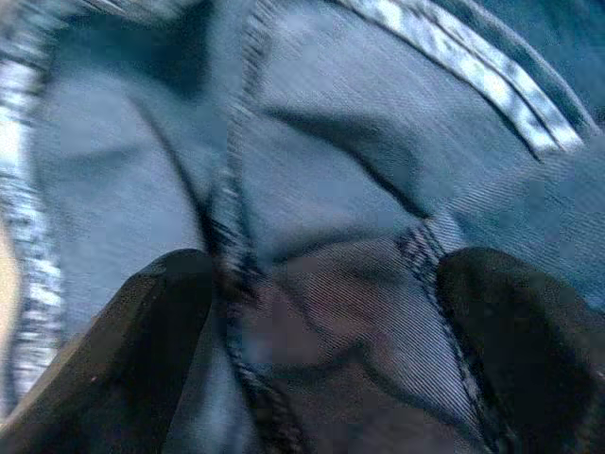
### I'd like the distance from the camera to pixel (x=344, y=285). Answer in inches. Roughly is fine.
That's 4 in.

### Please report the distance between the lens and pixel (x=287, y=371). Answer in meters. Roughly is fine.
About 0.10 m from the camera.

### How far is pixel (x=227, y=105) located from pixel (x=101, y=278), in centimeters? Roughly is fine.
I get 6 cm.

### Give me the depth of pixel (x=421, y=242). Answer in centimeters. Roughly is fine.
About 10 cm.

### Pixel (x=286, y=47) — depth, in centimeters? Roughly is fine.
It's about 10 cm away.

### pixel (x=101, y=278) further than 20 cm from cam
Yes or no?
no

